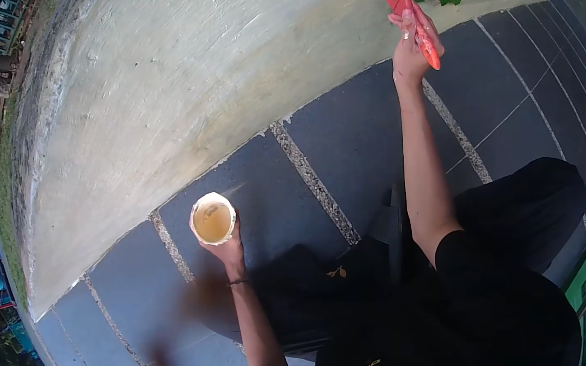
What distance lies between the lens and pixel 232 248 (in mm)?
457

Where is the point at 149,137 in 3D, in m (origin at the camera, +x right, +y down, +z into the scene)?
(-0.238, -0.070, 0.361)

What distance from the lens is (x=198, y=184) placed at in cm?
64.0

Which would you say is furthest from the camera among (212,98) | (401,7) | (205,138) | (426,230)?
(205,138)

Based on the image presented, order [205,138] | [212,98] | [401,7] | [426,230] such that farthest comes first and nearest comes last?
[205,138] → [212,98] → [426,230] → [401,7]

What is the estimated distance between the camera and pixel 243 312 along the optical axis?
445mm

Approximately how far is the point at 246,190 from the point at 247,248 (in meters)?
0.15

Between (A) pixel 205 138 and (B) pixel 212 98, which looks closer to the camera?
(B) pixel 212 98

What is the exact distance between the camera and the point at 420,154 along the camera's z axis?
346 mm

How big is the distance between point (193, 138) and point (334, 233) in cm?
39.7

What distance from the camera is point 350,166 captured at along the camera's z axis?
62.6cm

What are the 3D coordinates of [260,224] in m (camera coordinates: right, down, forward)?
(-0.083, 0.103, 0.621)

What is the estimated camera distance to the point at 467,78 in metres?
0.60

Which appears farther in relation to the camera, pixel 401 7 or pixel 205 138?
pixel 205 138

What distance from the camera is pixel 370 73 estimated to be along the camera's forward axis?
63.7 centimetres

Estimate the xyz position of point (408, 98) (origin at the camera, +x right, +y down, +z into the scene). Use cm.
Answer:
(17.1, -12.8, 33.3)

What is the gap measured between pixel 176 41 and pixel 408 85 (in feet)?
1.06

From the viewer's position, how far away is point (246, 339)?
42.4 centimetres

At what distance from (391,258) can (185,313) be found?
56.7 cm

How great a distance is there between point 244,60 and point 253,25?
72 millimetres

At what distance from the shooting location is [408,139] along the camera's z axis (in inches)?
14.35

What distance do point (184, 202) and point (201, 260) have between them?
6.34 inches
